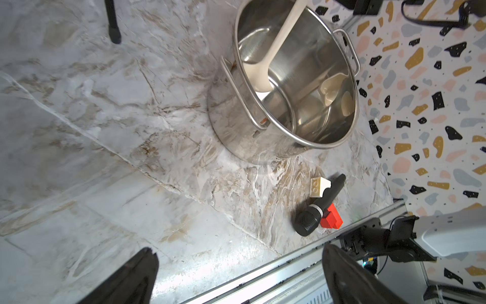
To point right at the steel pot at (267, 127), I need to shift 3.8 centimetres to the right and 1.8 centimetres up.
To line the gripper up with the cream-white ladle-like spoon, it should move 4.4 centimetres to the right and 8.9 centimetres up.
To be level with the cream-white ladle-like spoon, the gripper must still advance 31.2 centimetres.
